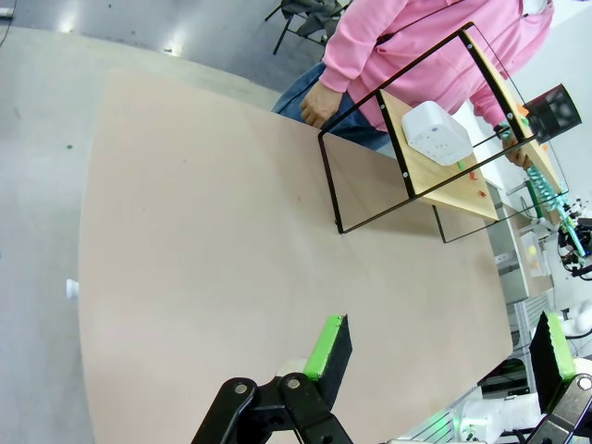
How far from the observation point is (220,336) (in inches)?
17.50

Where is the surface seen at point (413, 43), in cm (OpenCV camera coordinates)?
(23.5, -41.6, 59.7)

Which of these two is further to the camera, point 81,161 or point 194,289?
point 81,161

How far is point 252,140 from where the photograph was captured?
1.975 feet

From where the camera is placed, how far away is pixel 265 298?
510mm

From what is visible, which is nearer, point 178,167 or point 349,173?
point 178,167

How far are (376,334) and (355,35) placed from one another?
569 mm

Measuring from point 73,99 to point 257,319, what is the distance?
4.277ft

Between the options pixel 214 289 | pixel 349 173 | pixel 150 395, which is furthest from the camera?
pixel 349 173

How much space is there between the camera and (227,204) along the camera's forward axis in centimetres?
52.5

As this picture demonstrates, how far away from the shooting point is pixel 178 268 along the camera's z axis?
430 millimetres

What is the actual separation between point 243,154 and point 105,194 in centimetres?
26.9

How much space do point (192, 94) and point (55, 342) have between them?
86.3cm

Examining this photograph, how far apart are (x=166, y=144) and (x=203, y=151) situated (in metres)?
0.07

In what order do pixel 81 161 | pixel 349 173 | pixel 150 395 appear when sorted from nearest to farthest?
1. pixel 150 395
2. pixel 349 173
3. pixel 81 161

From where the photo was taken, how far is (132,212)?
0.40 metres

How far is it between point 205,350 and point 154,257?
14.0cm

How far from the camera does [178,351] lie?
1.246 ft

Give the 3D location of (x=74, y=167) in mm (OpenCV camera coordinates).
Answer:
(-864, -271, 1041)

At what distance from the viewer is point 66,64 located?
1.09 meters

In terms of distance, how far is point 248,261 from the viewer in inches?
20.26

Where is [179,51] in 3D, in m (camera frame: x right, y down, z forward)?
(-0.656, -1.005, 1.509)
